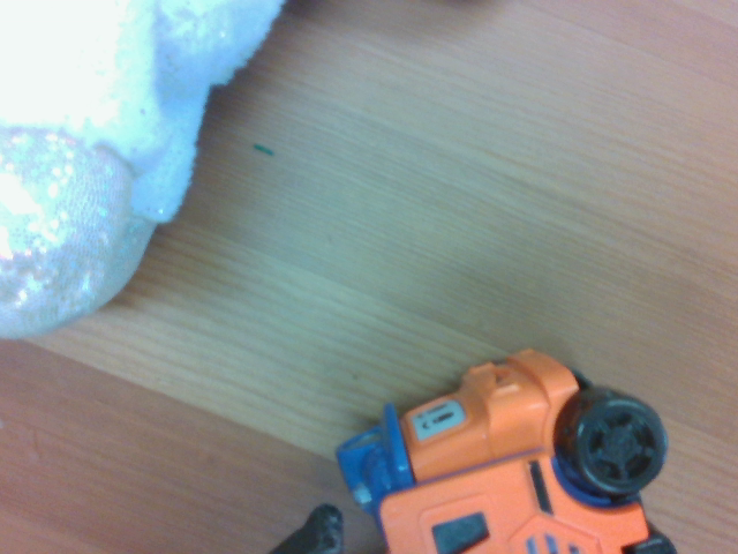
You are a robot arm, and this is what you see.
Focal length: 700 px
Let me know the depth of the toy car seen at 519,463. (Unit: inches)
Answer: About 5.5 in from the camera.
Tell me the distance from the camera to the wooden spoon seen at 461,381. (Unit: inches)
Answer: I don't see the wooden spoon anywhere in the frame.
